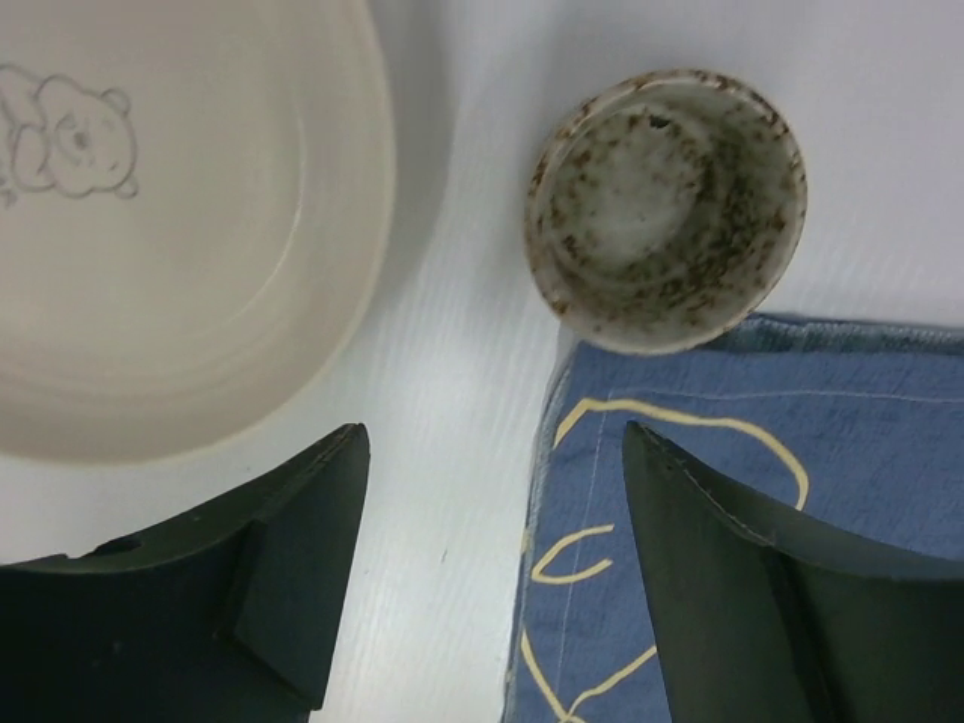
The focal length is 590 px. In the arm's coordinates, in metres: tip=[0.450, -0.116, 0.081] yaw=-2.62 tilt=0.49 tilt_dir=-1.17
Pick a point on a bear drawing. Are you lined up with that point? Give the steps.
Bear drawing: at (65, 134)
Where the gripper would land: (484, 355)
Gap right in the image ~ -0.120 m
Gap up in the image ~ 0.074 m
Image right, in the arm's axes = (cos(yaw), sin(yaw)) = (cos(-2.62), sin(-2.62)) = (-0.867, -0.498)
Image up, in the arm's axes = (-sin(yaw), cos(yaw)) = (0.498, -0.867)
Move = gap right * image right + gap up * image up = -0.120 * (-0.867, -0.498) + 0.074 * (0.498, -0.867) = (0.141, -0.004) m
New position = tip + move = (0.450, -0.116) + (0.141, -0.004) = (0.591, -0.120) m
Distance to move = sqrt(0.141**2 + (-0.004)**2) = 0.141 m
Lined up (within 0.02 m)? 0.141 >= 0.02, so no
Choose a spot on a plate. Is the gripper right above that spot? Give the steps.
Plate: at (199, 146)
Where the gripper would land: (484, 355)
Gap right in the image ~ -0.082 m
Gap up in the image ~ 0.069 m
Image right, in the arm's axes = (cos(yaw), sin(yaw)) = (cos(-2.62), sin(-2.62)) = (-0.867, -0.498)
Image up, in the arm's axes = (-sin(yaw), cos(yaw)) = (0.498, -0.867)
Move = gap right * image right + gap up * image up = -0.082 * (-0.867, -0.498) + 0.069 * (0.498, -0.867) = (0.105, -0.019) m
New position = tip + move = (0.450, -0.116) + (0.105, -0.019) = (0.555, -0.135) m
Distance to move = sqrt(0.105**2 + (-0.019)**2) = 0.107 m
Lined up (within 0.02 m)? 0.107 >= 0.02, so no
